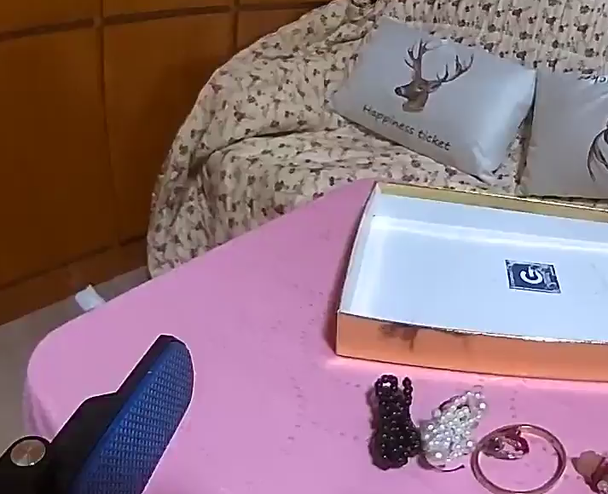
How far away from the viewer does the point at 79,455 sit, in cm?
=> 7.6 centimetres.
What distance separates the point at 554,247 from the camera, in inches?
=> 18.3 inches.
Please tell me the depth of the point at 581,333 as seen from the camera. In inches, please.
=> 14.3 inches.
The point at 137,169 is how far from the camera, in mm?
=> 1117 millimetres.
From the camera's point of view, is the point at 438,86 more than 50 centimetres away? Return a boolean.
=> True
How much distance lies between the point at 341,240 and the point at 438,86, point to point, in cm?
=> 74.8 centimetres.
